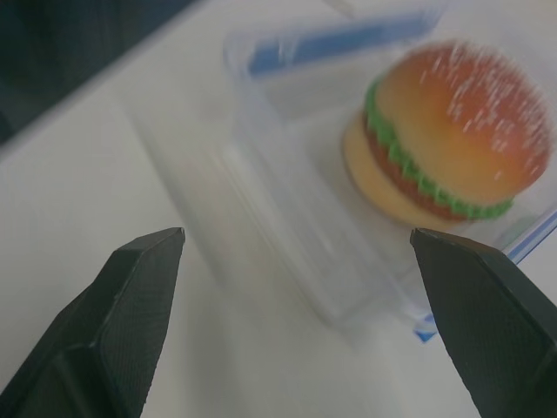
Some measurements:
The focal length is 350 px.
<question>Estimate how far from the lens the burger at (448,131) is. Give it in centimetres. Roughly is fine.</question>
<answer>16</answer>
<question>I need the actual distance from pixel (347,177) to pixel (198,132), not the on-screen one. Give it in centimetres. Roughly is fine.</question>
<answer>9</answer>
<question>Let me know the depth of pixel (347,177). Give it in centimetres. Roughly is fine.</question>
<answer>20</answer>
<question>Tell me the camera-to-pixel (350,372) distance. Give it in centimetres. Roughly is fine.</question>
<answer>16</answer>
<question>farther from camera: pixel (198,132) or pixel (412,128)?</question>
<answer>pixel (198,132)</answer>
